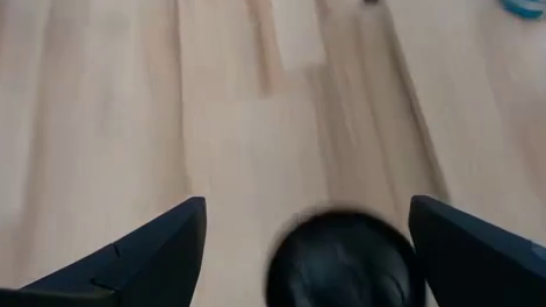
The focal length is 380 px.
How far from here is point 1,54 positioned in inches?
14.84

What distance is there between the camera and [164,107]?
0.338 metres

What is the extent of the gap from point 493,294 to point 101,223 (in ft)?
0.961

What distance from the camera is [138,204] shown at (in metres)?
0.306

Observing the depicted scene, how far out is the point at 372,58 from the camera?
0.339 meters

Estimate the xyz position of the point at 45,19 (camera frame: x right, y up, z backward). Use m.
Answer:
(-0.238, 0.141, -0.390)

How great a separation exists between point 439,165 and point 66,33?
372 millimetres

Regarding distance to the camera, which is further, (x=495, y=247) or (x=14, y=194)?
(x=14, y=194)

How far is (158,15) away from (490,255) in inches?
14.97

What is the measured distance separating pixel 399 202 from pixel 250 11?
232mm

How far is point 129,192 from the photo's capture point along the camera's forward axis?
0.310 m

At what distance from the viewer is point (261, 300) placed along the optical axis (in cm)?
27.1

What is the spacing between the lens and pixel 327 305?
0.362ft

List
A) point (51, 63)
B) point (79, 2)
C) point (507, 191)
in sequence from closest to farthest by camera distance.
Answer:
point (507, 191) → point (51, 63) → point (79, 2)

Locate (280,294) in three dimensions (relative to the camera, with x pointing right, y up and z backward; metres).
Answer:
(0.002, -0.044, -0.117)

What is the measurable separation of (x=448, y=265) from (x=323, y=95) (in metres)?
0.254

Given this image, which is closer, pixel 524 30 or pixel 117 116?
pixel 524 30

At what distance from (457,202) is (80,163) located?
0.977ft

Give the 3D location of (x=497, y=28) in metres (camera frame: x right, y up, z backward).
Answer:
(0.176, 0.098, -0.287)

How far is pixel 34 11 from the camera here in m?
0.395

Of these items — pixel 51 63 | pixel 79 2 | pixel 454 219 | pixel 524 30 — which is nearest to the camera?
pixel 454 219

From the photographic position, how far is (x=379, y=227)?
11.9 cm
